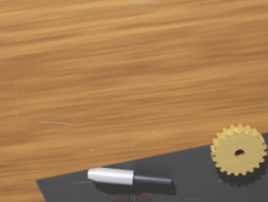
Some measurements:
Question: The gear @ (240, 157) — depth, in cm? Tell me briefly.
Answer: The range from the camera to the gear @ (240, 157) is 21.2 cm.

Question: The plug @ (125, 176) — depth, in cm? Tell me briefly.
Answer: The range from the camera to the plug @ (125, 176) is 22.4 cm.

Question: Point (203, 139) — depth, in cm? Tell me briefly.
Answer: The range from the camera to point (203, 139) is 22.0 cm.

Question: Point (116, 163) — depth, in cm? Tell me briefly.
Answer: The range from the camera to point (116, 163) is 23.2 cm.

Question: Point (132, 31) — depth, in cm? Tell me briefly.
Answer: The range from the camera to point (132, 31) is 19.3 cm.

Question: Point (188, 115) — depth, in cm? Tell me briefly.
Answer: The range from the camera to point (188, 115) is 21.3 cm.

